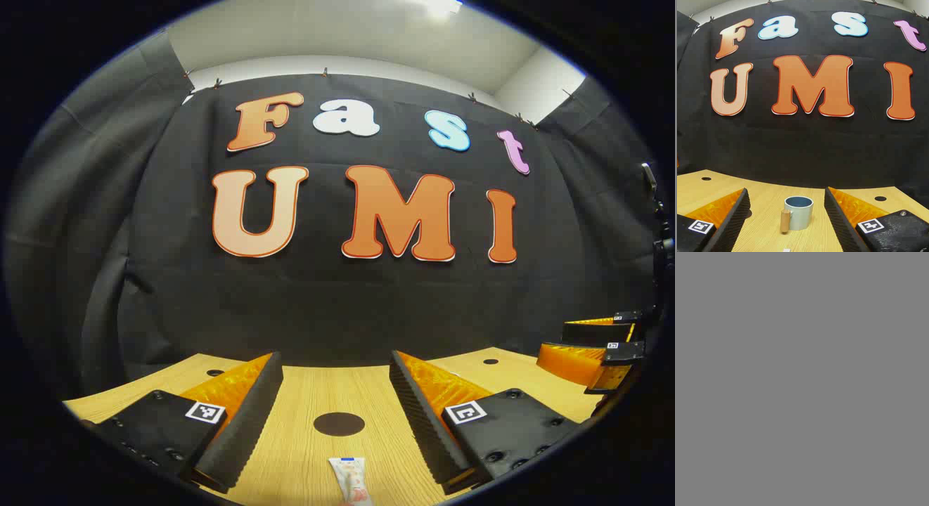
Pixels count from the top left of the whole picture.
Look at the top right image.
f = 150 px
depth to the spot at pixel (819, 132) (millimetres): 611
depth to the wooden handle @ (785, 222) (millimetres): 280
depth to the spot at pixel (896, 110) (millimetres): 554
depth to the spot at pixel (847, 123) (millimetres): 589
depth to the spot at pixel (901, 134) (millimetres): 562
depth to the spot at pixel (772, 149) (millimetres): 654
